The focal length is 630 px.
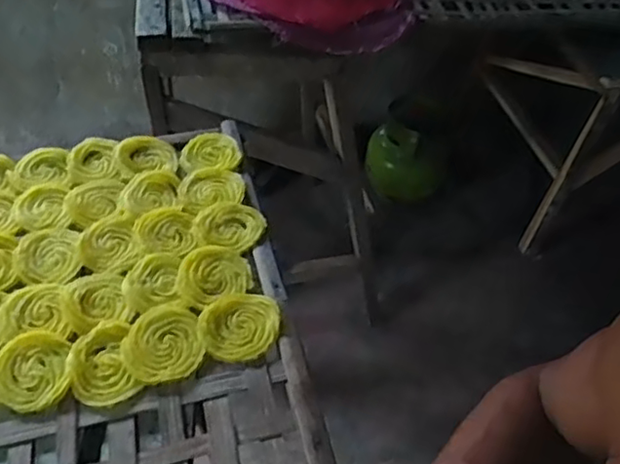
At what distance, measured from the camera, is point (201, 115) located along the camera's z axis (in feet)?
4.104

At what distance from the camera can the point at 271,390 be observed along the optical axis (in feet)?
1.901

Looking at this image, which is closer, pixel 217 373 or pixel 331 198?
pixel 217 373

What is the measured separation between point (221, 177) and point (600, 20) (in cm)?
93.0

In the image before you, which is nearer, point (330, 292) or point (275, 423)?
point (275, 423)

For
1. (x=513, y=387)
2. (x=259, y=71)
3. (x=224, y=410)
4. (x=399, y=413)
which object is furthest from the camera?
(x=399, y=413)

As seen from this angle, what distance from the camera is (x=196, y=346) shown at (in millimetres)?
602

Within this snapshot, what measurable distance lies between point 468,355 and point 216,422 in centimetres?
115.8

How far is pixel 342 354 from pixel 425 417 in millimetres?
249

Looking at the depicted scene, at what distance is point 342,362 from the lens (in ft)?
5.148

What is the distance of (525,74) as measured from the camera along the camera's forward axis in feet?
5.610

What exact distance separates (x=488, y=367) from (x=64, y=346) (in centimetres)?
121.7

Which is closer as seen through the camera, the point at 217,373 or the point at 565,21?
the point at 217,373

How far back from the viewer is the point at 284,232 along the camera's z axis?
1927 millimetres

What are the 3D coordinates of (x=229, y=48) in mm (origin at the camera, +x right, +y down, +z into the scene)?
(-143, -327, 1129)

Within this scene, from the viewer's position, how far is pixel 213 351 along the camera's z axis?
0.599 metres

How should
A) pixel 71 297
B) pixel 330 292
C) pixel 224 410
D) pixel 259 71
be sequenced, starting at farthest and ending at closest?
pixel 330 292
pixel 259 71
pixel 71 297
pixel 224 410

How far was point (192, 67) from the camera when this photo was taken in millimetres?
1186

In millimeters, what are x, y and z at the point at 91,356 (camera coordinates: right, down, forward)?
(-204, 116, 593)

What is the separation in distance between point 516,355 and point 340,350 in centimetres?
43.9

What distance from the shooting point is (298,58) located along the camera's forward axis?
115.1 cm

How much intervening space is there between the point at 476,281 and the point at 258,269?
50.07 inches

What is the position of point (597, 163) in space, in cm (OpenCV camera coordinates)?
(73.2, -17.5, 162.0)
